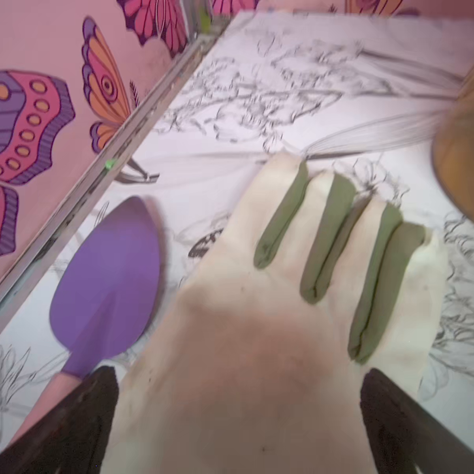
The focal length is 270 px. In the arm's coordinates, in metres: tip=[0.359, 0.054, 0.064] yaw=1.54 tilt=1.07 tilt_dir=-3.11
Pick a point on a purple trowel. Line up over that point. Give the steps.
Purple trowel: pixel (111, 278)
Spot straight below the gripper: (249, 394)
Offset right in the image: about -0.088 m
Offset up in the image: about 0.062 m
Image right, in the arm's axes = (cos(yaw), sin(yaw)) = (cos(1.54), sin(1.54)) = (0.031, 1.000)
Image up, in the arm's axes = (-sin(yaw), cos(yaw)) = (-1.000, 0.031)
Move = offset right * image right + offset up * image up = -0.088 * (0.031, 1.000) + 0.062 * (-1.000, 0.031) = (-0.065, -0.086) m
Goal = tip + move = (0.359, 0.054) + (-0.065, -0.086) = (0.294, -0.032) m
Length of the move = sqrt((-0.065)^2 + (-0.086)^2) = 0.108 m
Lined up before moving (within 0.02 m)? 0.108 >= 0.02, so no
